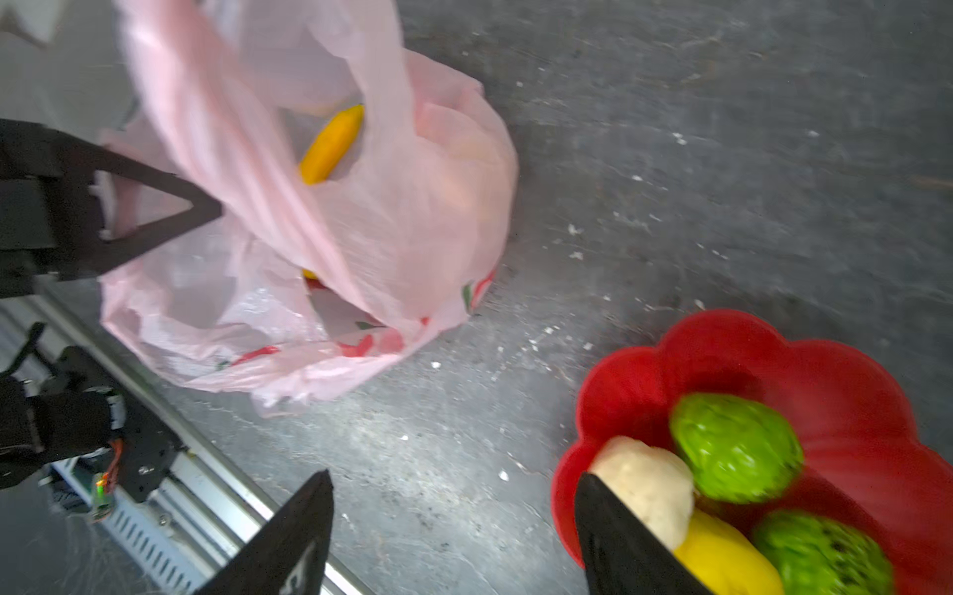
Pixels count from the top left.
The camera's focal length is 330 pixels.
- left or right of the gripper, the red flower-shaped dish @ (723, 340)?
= right
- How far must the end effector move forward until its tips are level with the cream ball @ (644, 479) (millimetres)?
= 85
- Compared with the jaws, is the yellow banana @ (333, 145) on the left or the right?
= left
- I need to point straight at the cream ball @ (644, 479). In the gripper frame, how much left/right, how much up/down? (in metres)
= 0.128 right and 0.116 down
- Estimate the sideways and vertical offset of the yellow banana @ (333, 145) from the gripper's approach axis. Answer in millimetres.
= 128 left and 63 up
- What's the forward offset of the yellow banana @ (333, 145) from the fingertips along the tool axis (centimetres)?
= 33.1
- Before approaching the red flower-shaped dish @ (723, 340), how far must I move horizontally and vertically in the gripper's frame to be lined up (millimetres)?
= 210 right and 57 down
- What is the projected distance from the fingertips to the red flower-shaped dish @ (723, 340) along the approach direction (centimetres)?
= 15.3
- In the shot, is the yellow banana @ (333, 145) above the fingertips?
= yes
